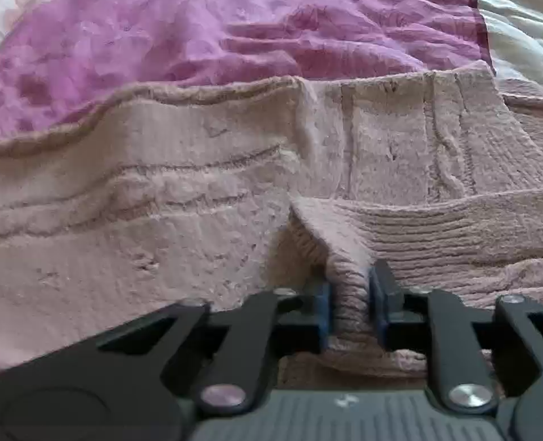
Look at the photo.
Pick the nearer of the spot at (133, 134) and the spot at (268, 337).

the spot at (268, 337)

Under 40 cm from the camera, the spot at (142, 224)? (Y/N)

Y

Say which is more distant from the camera: the spot at (227, 266) or the spot at (173, 354).

the spot at (227, 266)

Depth reading at the spot at (482, 298)? (Unit: centimetres)

15 cm

What's the distance from my viewpoint to the spot at (220, 366)? (Unit: centimetres)

7 cm

What's the distance between the spot at (142, 224) and the spot at (133, 134)? (Unit: centimetres)

5 cm

